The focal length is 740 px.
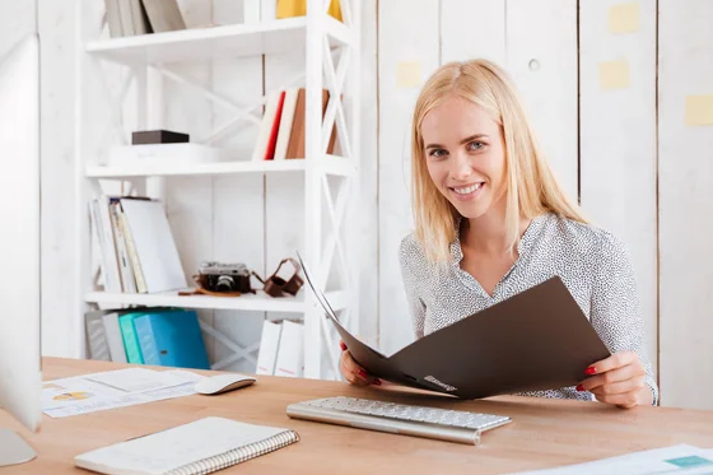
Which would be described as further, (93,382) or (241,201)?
(241,201)

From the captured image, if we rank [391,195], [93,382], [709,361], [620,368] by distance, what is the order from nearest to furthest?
[620,368] < [93,382] < [709,361] < [391,195]

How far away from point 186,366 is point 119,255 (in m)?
0.43

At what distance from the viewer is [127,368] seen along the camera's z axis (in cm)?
143

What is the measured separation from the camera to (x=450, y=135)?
1490 mm

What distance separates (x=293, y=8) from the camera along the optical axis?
2.23 meters

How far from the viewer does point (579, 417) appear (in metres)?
1.02

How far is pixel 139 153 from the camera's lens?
2445mm

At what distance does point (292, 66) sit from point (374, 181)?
1.64 ft

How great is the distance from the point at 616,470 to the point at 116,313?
79.0 inches

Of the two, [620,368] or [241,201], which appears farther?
[241,201]

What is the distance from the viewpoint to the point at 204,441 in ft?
2.89

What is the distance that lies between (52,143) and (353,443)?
2329 mm

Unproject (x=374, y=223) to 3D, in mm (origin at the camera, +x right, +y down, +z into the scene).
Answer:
(61, -46, 2429)

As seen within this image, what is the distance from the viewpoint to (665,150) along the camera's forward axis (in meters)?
2.07

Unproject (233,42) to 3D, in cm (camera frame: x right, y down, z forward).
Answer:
(-39, -62, 236)

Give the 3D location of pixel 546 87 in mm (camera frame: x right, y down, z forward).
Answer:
(565, -446, 2192)

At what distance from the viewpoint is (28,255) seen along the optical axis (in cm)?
69

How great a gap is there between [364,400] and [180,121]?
187 centimetres

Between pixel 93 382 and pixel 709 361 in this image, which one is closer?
pixel 93 382

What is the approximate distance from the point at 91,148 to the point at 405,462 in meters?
2.05

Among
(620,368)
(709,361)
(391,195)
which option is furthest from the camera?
(391,195)

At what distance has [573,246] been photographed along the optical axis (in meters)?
1.46
